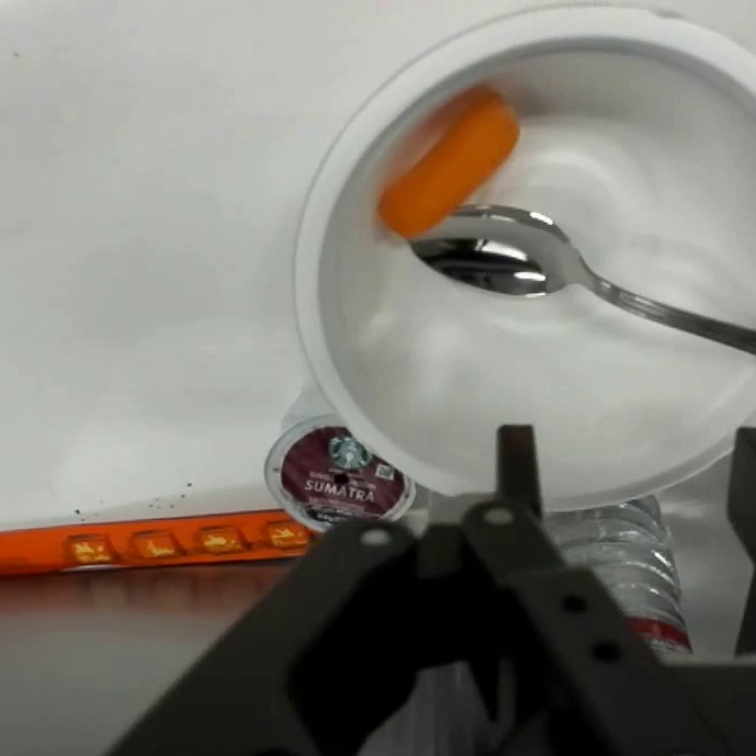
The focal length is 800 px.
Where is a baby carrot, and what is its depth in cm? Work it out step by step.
Location: (450, 162)
Opposite edges: (395, 230), (507, 104)
Size in the image = √((507 - 395)² + (230 - 104)²) = 169 px
Physical size ≈ 5.1 cm
Depth = focal length · physical size / size in the image = 800 · 5.1 / 169 = 24.1 cm
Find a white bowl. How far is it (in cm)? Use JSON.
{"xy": [459, 384], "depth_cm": 29.1}
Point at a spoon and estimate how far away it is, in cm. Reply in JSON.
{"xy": [710, 326], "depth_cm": 26.2}
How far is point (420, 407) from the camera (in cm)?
27.9
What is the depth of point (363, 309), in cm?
26.0
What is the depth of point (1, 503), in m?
0.330
